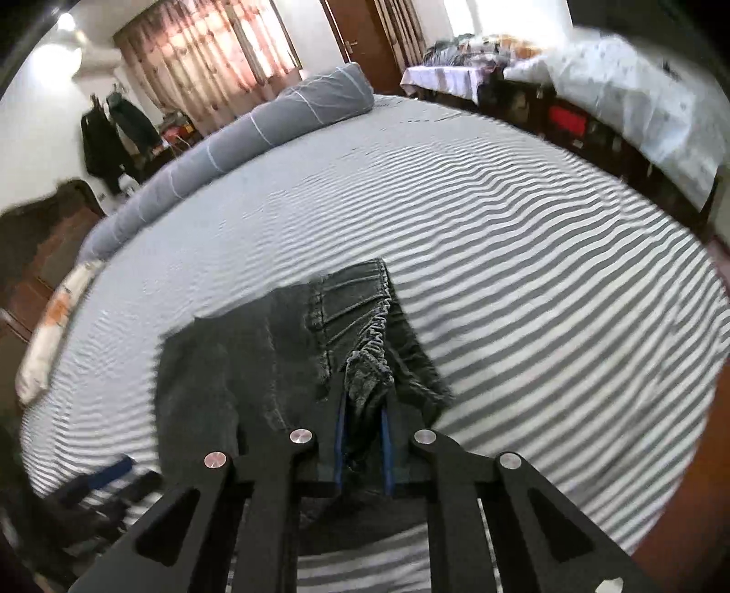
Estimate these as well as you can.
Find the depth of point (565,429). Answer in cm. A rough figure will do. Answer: 15cm
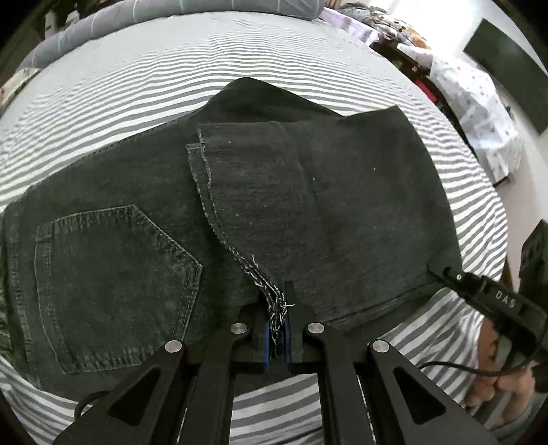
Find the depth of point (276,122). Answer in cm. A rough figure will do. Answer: 17cm
